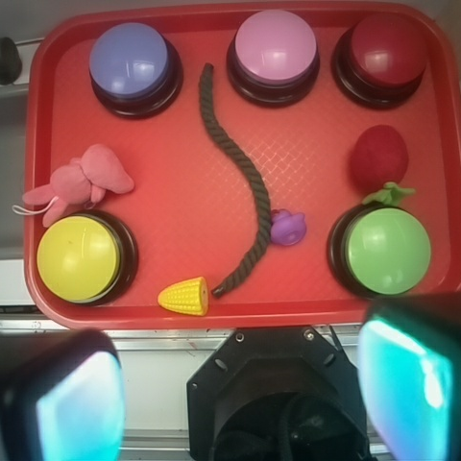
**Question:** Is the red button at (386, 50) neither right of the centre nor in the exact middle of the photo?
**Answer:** No.

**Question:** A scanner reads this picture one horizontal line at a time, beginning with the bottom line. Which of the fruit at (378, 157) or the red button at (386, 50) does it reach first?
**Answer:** The fruit.

